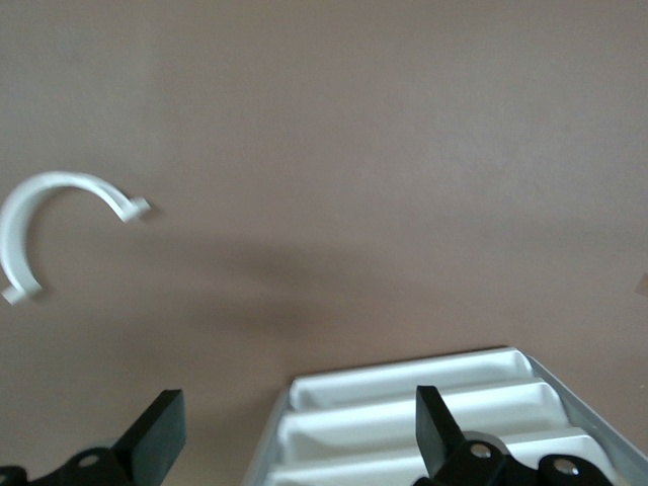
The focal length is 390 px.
Give the two-axis move, ignoring depth, that centers the gripper on the fronts @ x=388, y=421. In millimetres, please. Right by 68 mm / down by 122 mm.
The fronts @ x=388, y=421: still ahead of the fingertips after they advance 400 mm in the direction they face? No.
